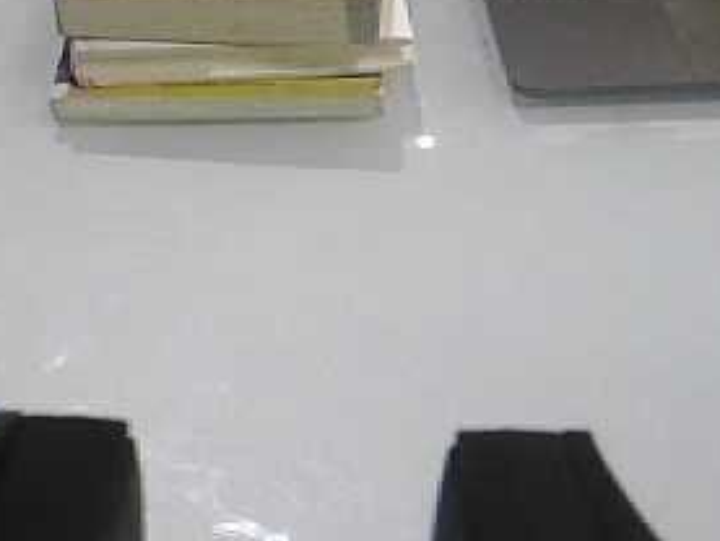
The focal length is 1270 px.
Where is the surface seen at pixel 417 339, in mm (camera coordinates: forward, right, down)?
(486, 22, 26)

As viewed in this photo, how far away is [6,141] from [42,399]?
16.5 centimetres

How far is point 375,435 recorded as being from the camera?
0.450 meters

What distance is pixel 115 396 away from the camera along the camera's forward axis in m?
0.462

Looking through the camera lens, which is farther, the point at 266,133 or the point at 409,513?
the point at 266,133

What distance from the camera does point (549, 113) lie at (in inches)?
23.41

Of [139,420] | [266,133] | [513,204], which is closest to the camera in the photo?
[139,420]

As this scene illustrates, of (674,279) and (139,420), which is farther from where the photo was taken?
(674,279)

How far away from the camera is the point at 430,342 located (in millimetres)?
485

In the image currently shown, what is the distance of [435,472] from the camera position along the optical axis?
43.8 cm

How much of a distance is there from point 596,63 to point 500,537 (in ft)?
1.753

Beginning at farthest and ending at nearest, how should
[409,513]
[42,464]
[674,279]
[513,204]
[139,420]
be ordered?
[513,204] > [674,279] > [139,420] > [409,513] > [42,464]

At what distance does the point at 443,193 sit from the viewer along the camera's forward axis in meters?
0.551

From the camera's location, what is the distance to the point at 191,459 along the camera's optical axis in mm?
440

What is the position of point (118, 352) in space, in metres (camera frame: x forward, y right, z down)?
(0.478, -0.091, 0.031)

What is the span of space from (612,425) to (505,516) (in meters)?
0.364

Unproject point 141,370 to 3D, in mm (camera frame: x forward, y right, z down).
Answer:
(471, -81, 37)

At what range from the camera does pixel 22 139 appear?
57.7 centimetres

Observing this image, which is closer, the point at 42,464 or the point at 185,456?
the point at 42,464

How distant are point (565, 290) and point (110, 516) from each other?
419mm

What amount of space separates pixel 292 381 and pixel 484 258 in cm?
10.2

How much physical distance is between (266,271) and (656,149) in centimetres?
18.9

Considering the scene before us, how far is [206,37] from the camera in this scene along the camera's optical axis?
1.860 feet
